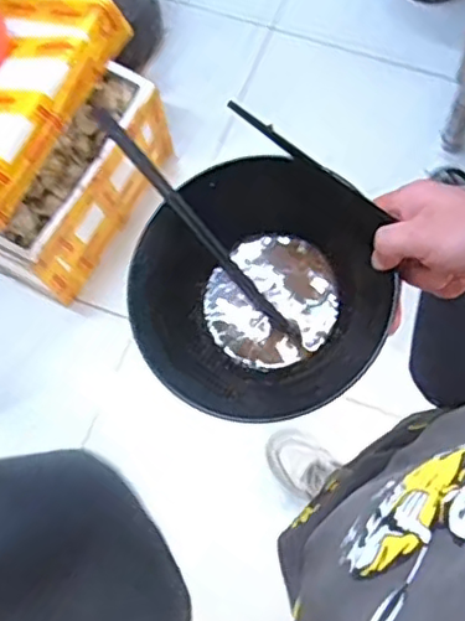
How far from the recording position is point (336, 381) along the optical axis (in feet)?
1.612

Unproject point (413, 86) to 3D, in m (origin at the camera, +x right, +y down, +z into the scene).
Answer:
(0.419, -0.519, 1.619)

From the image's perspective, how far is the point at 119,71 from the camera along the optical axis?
135.3 cm

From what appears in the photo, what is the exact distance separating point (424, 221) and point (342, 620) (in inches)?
9.61

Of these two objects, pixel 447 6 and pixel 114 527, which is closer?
pixel 114 527

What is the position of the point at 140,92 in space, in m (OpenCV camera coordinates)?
(-0.174, -0.416, 1.363)

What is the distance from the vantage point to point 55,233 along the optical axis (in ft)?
4.318

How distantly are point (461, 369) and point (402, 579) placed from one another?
434 millimetres

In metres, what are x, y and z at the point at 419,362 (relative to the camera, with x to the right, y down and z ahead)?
(0.202, 0.056, 0.761)

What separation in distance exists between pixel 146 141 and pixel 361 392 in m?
0.659

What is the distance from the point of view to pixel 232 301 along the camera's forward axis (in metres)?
0.555

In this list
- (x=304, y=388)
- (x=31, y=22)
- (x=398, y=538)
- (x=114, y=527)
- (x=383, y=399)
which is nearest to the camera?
(x=398, y=538)

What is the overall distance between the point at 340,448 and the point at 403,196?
93.4cm

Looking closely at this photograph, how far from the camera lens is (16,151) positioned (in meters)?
1.139

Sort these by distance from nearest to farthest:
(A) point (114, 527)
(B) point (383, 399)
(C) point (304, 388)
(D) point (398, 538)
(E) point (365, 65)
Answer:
(D) point (398, 538) < (C) point (304, 388) < (A) point (114, 527) < (B) point (383, 399) < (E) point (365, 65)

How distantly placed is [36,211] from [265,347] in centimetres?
89.2

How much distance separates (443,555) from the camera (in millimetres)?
321

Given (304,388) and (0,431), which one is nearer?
(304,388)

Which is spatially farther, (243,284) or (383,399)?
(383,399)

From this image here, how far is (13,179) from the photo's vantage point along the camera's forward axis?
3.767 ft

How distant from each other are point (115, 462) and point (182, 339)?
1.061 meters

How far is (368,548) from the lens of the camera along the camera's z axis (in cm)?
38.1

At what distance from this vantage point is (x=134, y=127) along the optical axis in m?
1.407
